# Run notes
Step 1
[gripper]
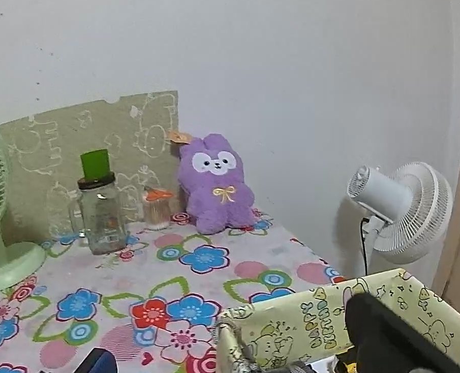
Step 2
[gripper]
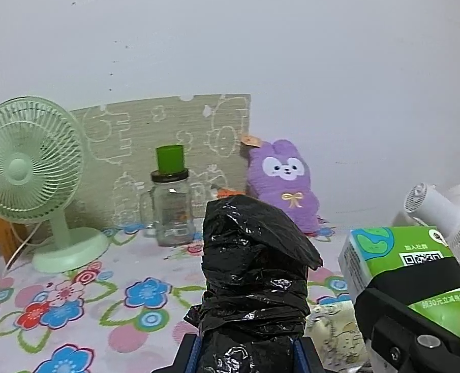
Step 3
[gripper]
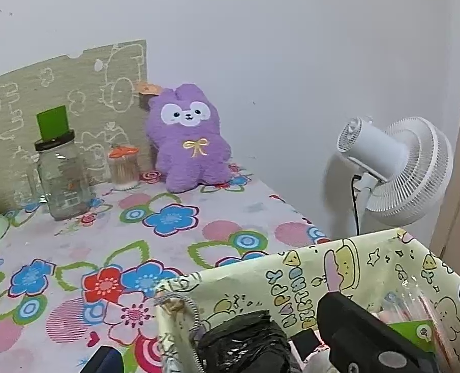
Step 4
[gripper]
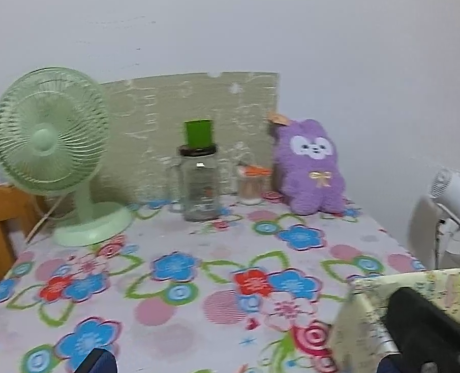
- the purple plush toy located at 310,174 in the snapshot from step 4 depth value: 0.607 m
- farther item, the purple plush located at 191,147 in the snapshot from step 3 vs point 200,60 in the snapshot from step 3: point 200,60 in the snapshot from step 3
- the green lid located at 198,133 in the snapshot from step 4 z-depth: 0.559 m
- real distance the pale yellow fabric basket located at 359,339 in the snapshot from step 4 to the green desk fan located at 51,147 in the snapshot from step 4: 0.469 m
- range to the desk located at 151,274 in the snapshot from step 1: 0.469 m
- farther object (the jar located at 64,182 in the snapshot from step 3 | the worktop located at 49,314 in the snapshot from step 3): the jar
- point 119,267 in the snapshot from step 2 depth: 0.517 m
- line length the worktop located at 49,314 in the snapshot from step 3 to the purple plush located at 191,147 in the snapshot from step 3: 0.350 m
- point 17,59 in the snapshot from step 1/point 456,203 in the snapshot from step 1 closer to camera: point 17,59 in the snapshot from step 1
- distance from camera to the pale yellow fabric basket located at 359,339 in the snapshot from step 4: 0.205 m
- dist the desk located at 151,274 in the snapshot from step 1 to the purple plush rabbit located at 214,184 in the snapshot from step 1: 0.217 m
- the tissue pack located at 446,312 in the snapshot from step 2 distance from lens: 0.091 m
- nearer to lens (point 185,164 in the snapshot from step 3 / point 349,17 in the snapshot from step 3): point 185,164 in the snapshot from step 3
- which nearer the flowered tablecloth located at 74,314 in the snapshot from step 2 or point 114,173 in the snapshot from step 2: the flowered tablecloth located at 74,314 in the snapshot from step 2
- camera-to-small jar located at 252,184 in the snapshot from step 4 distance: 0.650 m
